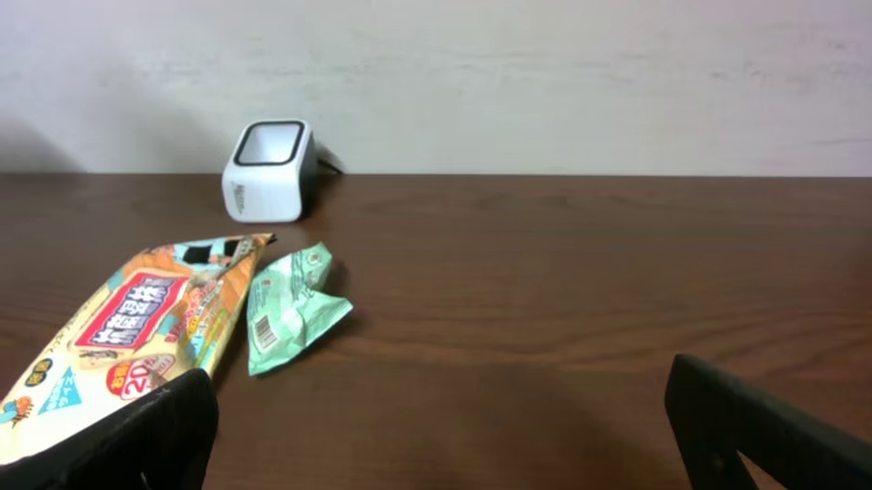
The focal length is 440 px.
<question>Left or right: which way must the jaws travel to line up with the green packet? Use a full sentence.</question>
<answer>Horizontally, the green packet is offset from the gripper to the left.</answer>
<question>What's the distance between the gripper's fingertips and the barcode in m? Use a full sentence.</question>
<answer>The straight-line distance between the gripper tips and the barcode is 0.248 m.</answer>
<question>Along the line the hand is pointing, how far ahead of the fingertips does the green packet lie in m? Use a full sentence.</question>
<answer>The green packet lies ahead of the gripper tips, along the gripper axis, by 0.192 m.</answer>
